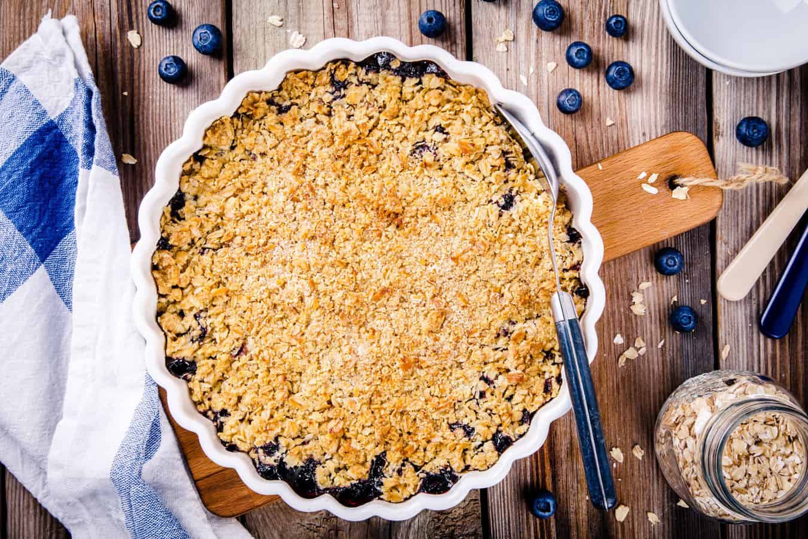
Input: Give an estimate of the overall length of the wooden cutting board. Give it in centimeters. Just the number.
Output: 36.4
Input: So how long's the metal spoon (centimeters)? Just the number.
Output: 21.9
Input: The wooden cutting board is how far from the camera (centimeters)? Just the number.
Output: 48.4
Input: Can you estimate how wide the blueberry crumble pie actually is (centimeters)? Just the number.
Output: 24.1
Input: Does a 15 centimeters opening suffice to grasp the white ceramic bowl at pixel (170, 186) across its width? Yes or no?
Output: no
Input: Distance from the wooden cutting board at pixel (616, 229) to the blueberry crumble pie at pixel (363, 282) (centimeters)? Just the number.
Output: 15.9
